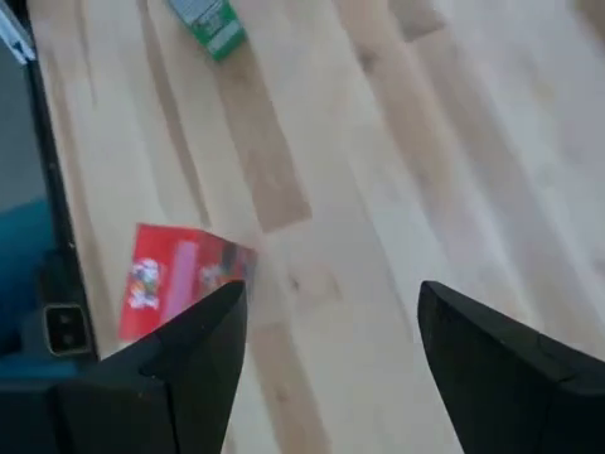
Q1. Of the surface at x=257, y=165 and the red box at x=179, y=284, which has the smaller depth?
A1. the red box at x=179, y=284

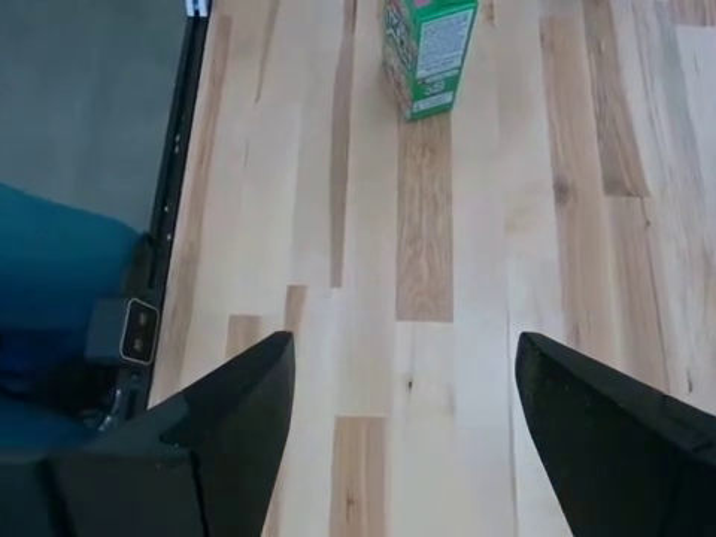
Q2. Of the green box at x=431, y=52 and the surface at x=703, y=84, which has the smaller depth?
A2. the green box at x=431, y=52

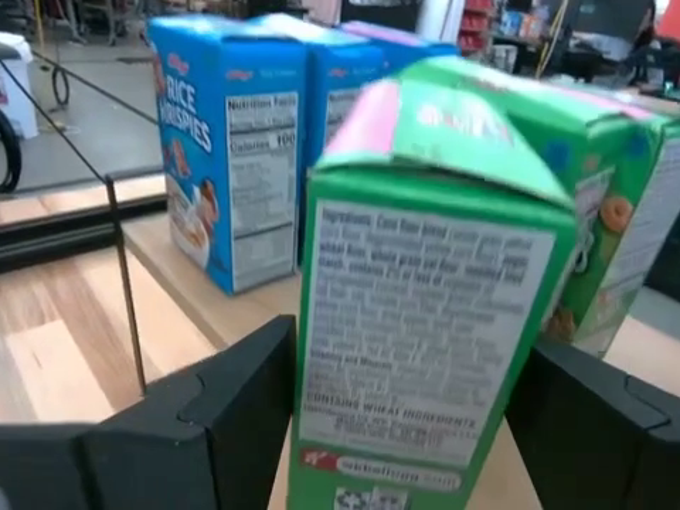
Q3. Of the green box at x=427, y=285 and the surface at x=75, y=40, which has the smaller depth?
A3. the green box at x=427, y=285

